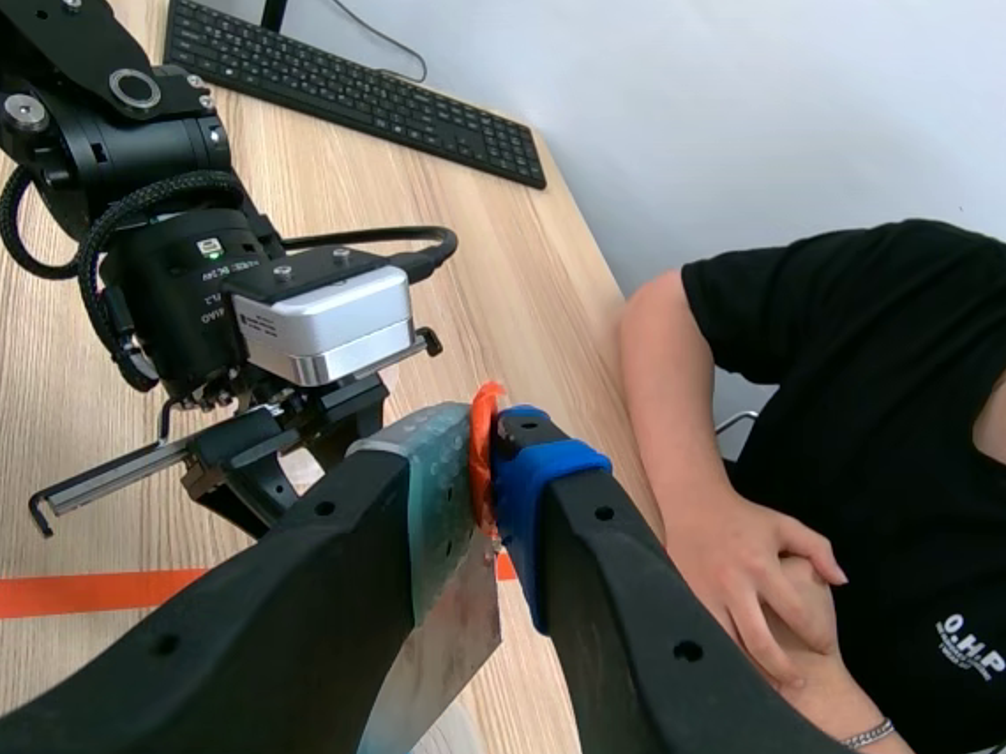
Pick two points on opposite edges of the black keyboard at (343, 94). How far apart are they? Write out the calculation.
Physical size ≈ 41.2 cm
Edge pixels: (168, 28), (543, 170)
Size in pixels = √((543 - 168)² + (170 - 28)²) = 401 px
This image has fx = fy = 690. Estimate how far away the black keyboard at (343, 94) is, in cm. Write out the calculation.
Distance = focal length · physical size / size in pixels = 690 · 41.2 / 401 = 70.9 cm
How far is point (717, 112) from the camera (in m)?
0.850
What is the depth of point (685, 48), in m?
0.825
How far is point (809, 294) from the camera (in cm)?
61.5
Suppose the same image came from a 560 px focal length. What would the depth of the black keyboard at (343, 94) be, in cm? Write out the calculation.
Distance = focal length · physical size / size in pixels = 560 · 41.2 / 401 = 57.5 cm
